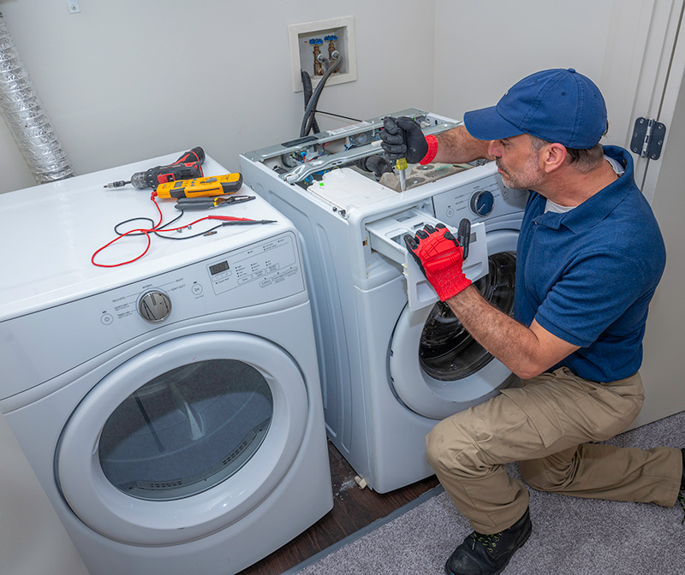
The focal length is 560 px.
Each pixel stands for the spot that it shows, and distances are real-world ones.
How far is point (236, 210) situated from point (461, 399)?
0.79 meters

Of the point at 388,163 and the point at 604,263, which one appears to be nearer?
the point at 604,263

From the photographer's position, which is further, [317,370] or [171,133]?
[171,133]

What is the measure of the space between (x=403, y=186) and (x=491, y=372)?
2.05 feet

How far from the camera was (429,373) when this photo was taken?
152 cm

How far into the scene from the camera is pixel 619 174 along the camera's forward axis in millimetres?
1161

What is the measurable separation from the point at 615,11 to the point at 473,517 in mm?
1206

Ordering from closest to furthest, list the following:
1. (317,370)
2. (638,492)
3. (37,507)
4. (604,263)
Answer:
(37,507) → (604,263) → (317,370) → (638,492)

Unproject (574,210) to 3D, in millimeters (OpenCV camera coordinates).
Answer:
(458, -153, 1096)

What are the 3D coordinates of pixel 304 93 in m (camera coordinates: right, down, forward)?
(-0.12, -0.60, 1.73)

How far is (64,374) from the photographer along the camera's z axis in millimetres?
978

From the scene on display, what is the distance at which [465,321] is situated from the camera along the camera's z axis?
1113 millimetres

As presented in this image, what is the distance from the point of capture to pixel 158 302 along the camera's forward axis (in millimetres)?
1007

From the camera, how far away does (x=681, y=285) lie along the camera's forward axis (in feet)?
4.75

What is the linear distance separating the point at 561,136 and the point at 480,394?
77cm

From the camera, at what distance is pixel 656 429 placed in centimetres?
173

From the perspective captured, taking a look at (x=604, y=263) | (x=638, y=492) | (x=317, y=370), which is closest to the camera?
(x=604, y=263)

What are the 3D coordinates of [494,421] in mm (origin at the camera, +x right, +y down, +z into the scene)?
(342, 301, 1250)

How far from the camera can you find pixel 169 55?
5.03 ft

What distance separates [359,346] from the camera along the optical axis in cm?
134

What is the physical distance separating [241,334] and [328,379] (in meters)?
0.55

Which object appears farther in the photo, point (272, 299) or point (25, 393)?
point (272, 299)

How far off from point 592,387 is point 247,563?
0.96 metres
